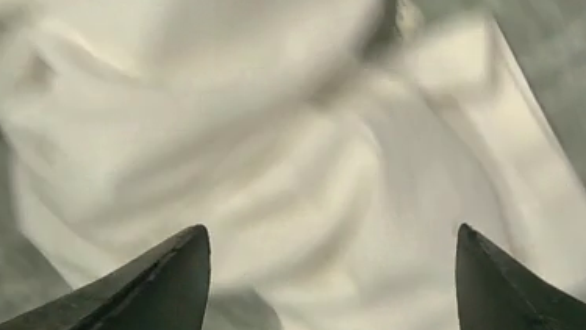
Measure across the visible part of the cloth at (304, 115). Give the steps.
Real size ≈ 27.0 cm
Endpoints: (35, 245), (494, 24)
Size in the image = sqrt((494 - 35)^2 + (245 - 24)^2) = 509 px
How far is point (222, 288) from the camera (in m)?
0.29
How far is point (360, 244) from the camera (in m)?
0.28
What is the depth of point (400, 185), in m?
0.28
